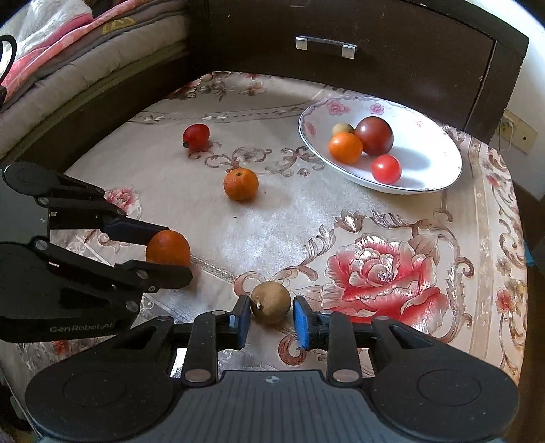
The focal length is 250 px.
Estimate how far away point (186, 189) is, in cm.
24.4
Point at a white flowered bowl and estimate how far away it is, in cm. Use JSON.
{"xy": [435, 177], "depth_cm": 21.8}
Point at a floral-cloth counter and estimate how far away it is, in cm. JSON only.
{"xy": [391, 218], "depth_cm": 21.2}
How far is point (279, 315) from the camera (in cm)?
13.4
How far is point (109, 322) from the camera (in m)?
0.096
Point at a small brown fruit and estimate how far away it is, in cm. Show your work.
Position in the image: (270, 303)
Edges: (261, 322), (278, 282)
Apparent size = √((278 − 261)² + (322 − 282)²) = 43 px
Real size ≈ 2.4 cm
Distance = focal length × real size / apparent size = 250 × 2.4 / 43 = 14.0 cm
